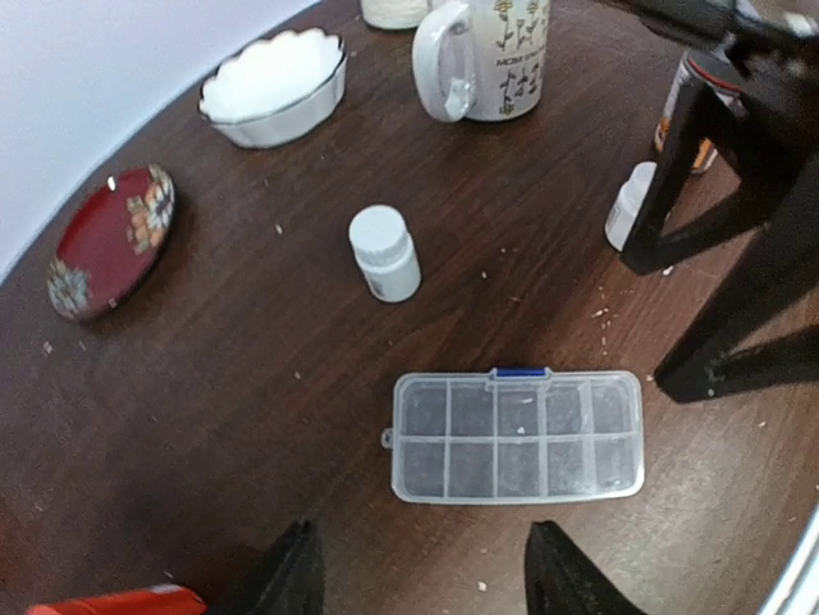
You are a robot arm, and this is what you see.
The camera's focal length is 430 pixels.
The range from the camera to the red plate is 313 mm.
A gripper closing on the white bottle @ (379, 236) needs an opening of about 32 mm.
